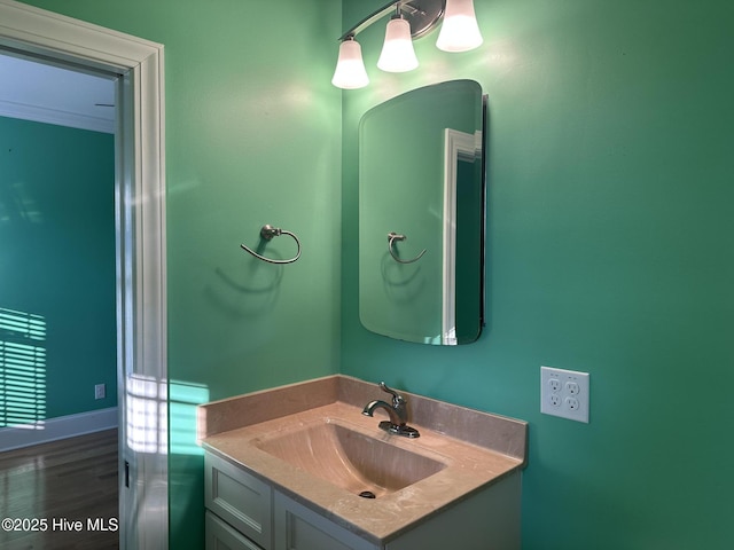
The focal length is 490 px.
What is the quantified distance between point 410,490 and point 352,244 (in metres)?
0.92

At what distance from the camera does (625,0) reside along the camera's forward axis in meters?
1.09

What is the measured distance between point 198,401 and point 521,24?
4.55 ft

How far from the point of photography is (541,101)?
124 cm

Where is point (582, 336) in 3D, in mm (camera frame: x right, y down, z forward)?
(519, 148, 1180)

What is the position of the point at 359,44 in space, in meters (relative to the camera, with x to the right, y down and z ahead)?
(-0.03, -0.80, 1.70)

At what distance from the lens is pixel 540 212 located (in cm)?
125

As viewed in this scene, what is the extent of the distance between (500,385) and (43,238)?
349 cm

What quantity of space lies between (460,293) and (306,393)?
677 millimetres

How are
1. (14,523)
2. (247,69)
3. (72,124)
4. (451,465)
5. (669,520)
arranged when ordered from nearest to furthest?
(669,520) < (451,465) < (247,69) < (14,523) < (72,124)

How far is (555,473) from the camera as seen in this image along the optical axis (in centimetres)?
123

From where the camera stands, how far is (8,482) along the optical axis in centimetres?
285

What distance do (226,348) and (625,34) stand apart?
135 centimetres

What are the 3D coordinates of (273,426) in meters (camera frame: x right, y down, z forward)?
(-0.30, 0.49, 1.56)

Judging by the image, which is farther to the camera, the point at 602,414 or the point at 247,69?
the point at 247,69

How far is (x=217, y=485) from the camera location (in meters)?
1.42

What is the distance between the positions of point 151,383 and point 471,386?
91 centimetres

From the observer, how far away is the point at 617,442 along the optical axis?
3.69 ft

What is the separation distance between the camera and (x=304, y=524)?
1122 millimetres

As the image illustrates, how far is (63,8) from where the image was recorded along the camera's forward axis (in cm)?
120

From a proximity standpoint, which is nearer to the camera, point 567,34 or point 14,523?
point 567,34

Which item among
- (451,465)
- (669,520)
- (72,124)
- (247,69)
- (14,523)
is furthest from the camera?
(72,124)

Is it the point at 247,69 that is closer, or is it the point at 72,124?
the point at 247,69
